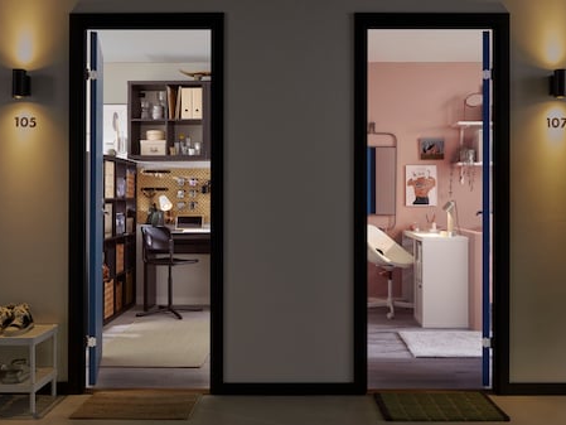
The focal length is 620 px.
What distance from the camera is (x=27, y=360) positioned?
11.6ft

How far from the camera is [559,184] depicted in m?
3.59

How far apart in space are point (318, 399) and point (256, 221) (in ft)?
3.48

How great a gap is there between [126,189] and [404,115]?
3.07m

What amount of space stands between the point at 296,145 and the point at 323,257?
67 cm

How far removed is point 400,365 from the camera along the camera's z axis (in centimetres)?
432

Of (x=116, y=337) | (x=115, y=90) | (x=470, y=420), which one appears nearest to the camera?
(x=470, y=420)

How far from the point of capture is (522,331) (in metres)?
3.57

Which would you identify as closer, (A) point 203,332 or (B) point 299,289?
(B) point 299,289

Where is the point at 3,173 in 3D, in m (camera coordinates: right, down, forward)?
(-1.62, -0.23, 3.60)

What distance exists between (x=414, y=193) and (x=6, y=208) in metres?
4.34

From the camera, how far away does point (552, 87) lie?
354 centimetres

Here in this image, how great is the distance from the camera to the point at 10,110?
11.8 ft

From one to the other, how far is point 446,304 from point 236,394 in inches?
107

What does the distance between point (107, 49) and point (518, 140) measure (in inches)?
175

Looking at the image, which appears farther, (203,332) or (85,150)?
(203,332)

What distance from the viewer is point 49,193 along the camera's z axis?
360 centimetres

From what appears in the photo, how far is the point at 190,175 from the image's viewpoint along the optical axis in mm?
7079

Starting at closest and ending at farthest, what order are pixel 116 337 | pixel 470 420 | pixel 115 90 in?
pixel 470 420
pixel 116 337
pixel 115 90

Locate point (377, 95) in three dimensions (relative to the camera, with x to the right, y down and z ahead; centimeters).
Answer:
(103, -128, 674)

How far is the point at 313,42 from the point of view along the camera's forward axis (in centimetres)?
359

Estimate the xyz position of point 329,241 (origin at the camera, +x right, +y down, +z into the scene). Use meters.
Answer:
(0.27, 0.17, 3.59)
